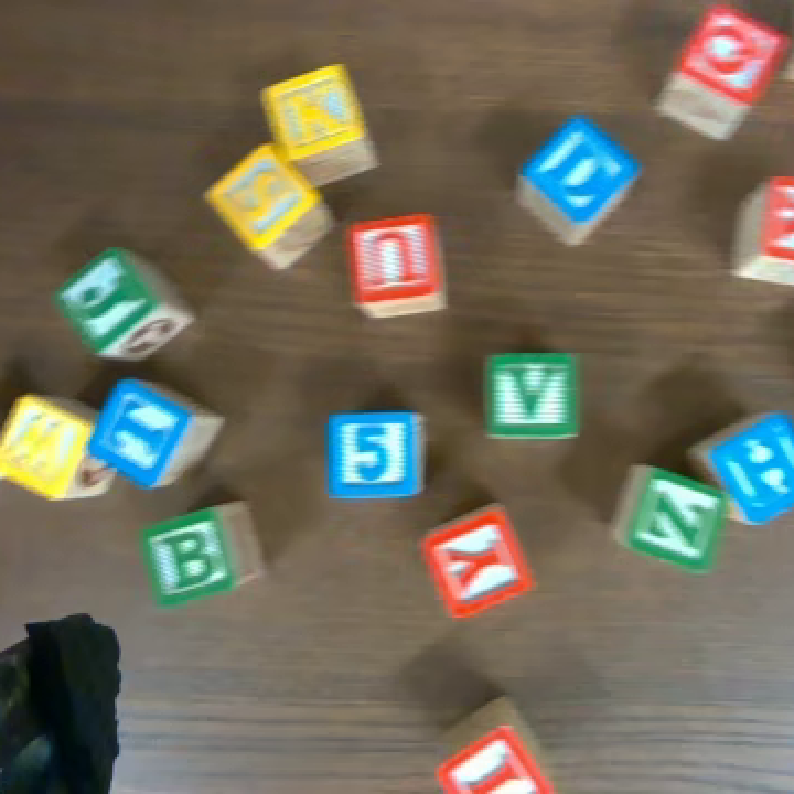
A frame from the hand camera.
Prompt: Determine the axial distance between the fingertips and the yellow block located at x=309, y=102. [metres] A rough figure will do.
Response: 0.21 metres.

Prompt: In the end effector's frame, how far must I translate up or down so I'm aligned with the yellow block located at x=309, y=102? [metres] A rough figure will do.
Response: The gripper should go 0.05 metres up.

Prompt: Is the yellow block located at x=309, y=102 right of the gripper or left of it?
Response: Looks like left.

